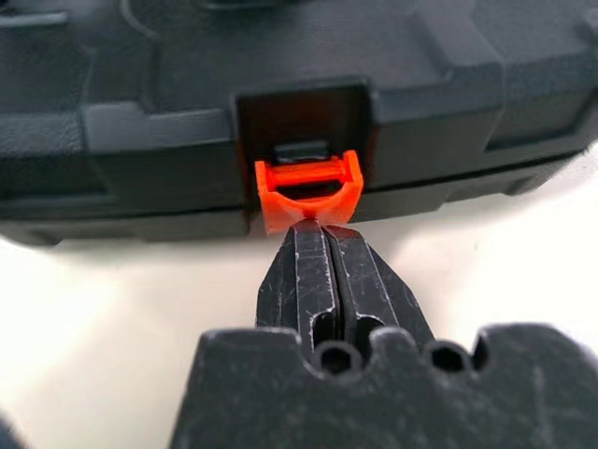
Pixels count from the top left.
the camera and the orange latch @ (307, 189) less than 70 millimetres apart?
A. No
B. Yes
A.
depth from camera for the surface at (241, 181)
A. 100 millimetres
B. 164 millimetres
A.
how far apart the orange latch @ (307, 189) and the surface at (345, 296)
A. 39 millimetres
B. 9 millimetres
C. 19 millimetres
A.
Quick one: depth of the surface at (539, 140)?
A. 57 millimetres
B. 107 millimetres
B.
